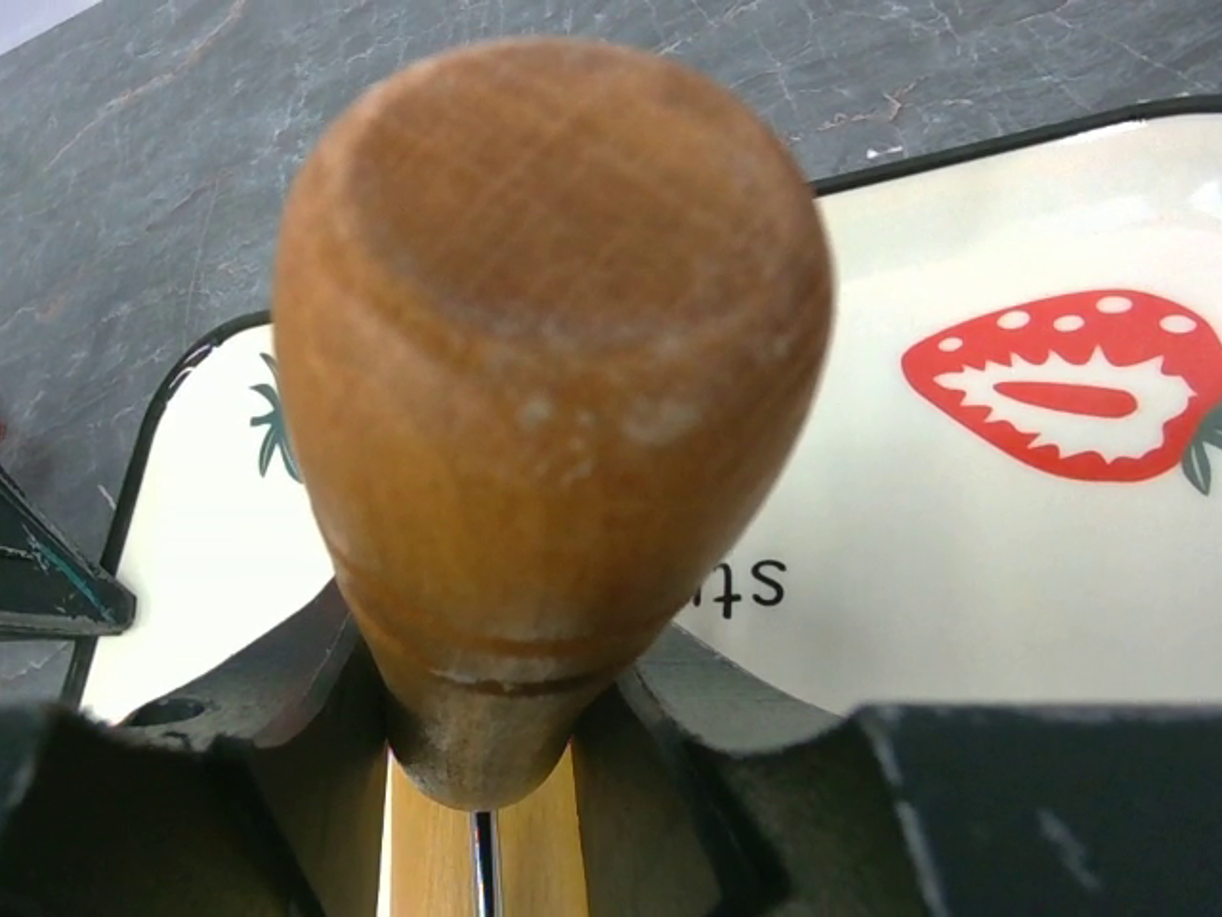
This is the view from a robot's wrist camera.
**Question:** Measured side to side, is the wooden roller larger than 1.6 cm?
**Answer:** yes

**Question:** How far apart, point to point, are the wooden roller at [548, 304] and the tray at [1022, 539]?
**Answer:** about 16.7 cm

**Question:** Estimate the distance between the camera and the tray.
**Answer:** about 17.2 cm

